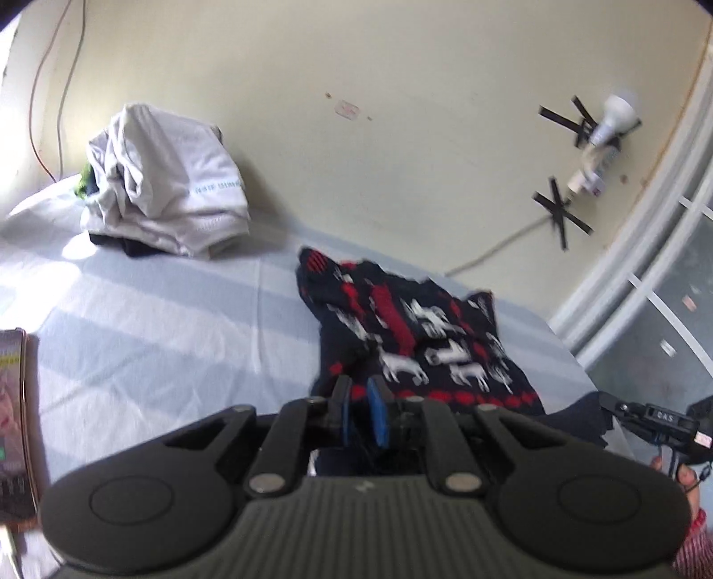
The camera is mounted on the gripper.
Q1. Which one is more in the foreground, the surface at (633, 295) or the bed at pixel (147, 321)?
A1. bed at pixel (147, 321)

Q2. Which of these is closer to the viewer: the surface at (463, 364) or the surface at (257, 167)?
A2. surface at (463, 364)

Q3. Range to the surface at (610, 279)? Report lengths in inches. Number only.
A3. 28.3

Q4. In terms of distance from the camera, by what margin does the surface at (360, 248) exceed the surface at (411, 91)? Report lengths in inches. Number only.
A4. 5.9

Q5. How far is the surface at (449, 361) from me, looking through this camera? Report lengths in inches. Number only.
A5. 15.5

